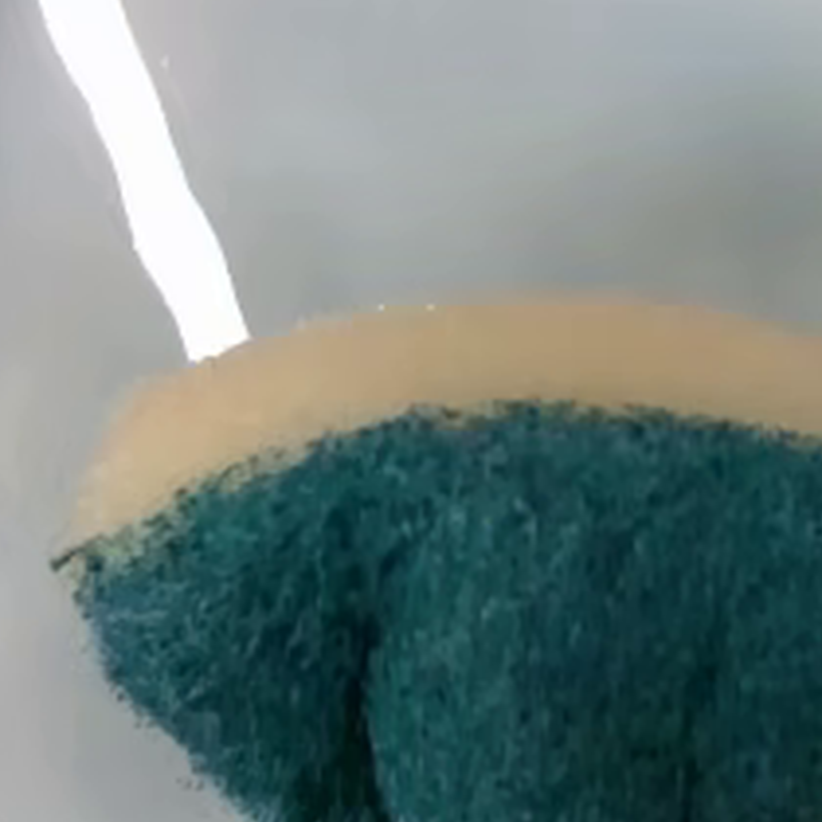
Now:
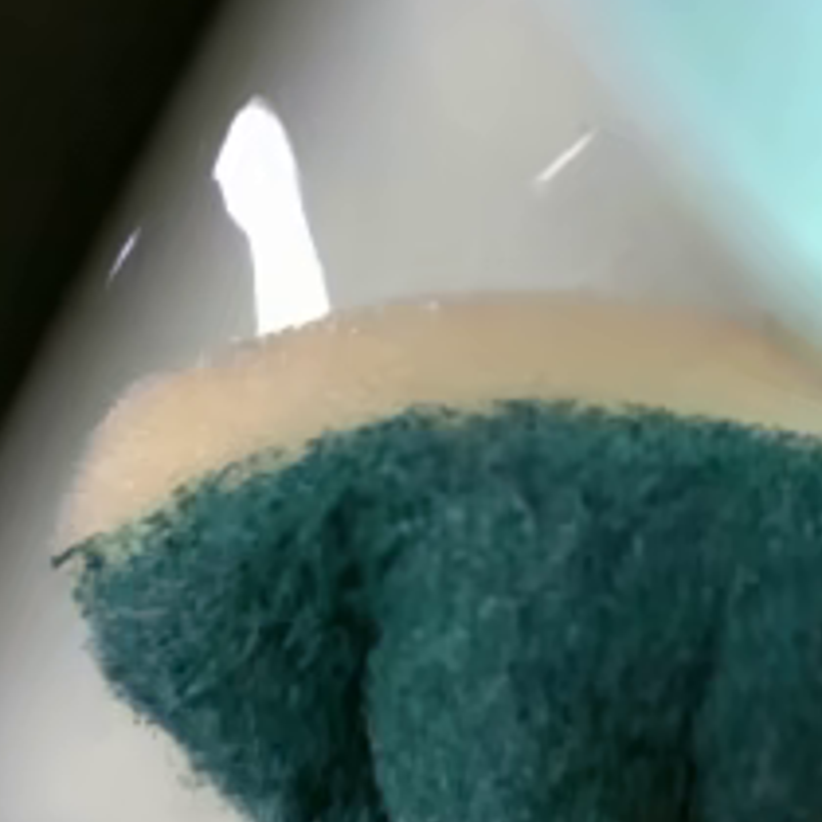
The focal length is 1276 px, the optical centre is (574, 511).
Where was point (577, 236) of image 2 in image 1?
[237, 238]
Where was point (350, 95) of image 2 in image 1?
out of view
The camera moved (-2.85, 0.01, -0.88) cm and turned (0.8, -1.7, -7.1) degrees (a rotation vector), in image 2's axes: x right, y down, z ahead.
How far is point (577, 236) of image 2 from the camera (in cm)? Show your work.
Match in image 1: (237, 238)
Lens distortion: small
Corrected for the turn = (237, 238) rotated by (-0.8, 1.7, 7.1) degrees = (313, 222)
Shift in x = 313 - 577 = -264 px
Pixels from centre = 313 - 574 = -261 px
Depth = (focal length · move right - pixels from centre · move ahead) / shift = (1276 · (-2.85) - (-261) · (-0.88)) / (-264) = (-3636.6 - 229.68) / (-264) = -3866.28 / (-264) = 14.6 cm
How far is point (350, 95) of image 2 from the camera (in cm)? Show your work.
Match in image 1: out of view, so can't triangulate
Estimated depth ≈ 14.7 cm
